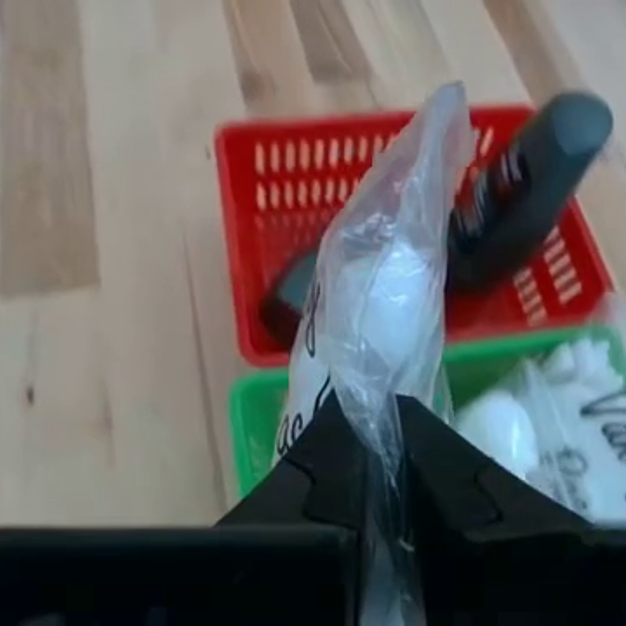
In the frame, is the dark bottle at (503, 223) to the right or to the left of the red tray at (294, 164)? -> Right.
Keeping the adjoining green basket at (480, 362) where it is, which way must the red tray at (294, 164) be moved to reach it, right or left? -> Right.
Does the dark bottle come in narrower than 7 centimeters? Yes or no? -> Yes.
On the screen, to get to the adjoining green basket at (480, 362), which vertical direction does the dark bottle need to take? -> Down.
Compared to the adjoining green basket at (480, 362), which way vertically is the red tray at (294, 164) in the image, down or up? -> Up.
